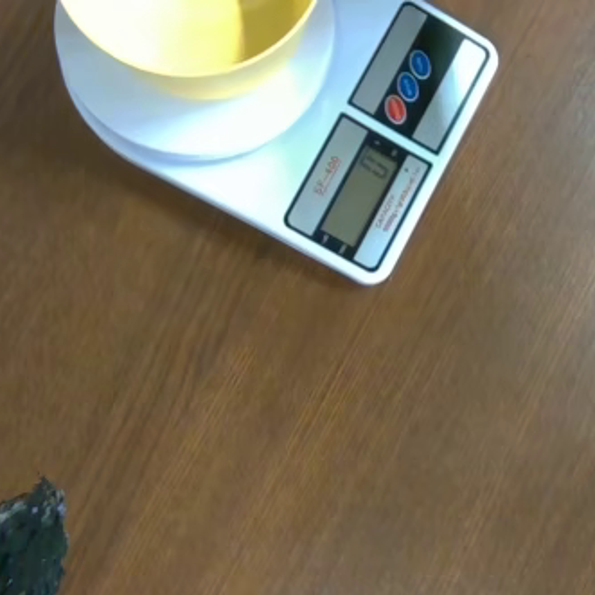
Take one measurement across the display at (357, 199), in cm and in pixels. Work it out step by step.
True span ≈ 5.1 cm
Opposite edges: (337, 238), (382, 153)
Apparent span = sqrt((382 - 337)^2 + (238 - 153)^2) = 96 px
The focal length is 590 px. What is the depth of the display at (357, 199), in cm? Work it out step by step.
Depth = focal length * true span / apparent span = 590 * 5.1 / 96 = 31.3 cm
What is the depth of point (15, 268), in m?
0.32
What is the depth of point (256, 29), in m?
0.29
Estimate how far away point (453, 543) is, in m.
0.31
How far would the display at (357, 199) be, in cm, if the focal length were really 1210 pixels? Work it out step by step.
Depth = focal length * true span / apparent span = 1210 * 5.1 / 96 = 64.3 cm
